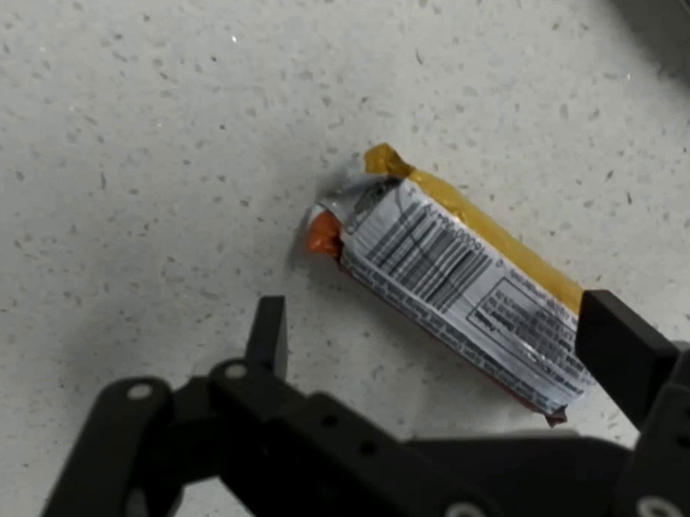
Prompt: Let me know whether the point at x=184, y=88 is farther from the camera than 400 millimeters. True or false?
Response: false

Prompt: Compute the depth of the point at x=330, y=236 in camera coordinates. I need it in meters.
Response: 0.180 meters

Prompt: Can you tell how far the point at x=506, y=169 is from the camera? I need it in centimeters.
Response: 18.6 centimeters

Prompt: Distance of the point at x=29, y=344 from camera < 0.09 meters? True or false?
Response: false

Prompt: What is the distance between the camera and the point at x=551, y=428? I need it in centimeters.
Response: 22.7 centimeters

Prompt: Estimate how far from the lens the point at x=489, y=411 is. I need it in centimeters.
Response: 22.7 centimeters

